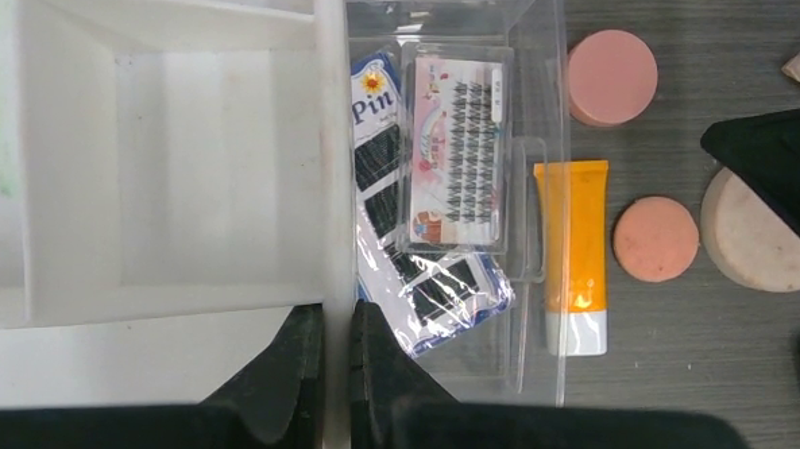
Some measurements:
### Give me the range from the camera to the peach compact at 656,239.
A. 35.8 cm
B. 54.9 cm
A.

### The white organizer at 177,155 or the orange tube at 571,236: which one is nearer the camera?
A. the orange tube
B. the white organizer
B.

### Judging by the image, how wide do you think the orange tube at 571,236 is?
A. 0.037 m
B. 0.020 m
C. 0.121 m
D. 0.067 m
A.

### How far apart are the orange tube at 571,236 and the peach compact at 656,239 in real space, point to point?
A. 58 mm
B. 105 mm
A.

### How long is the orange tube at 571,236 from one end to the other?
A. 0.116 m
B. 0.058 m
A.

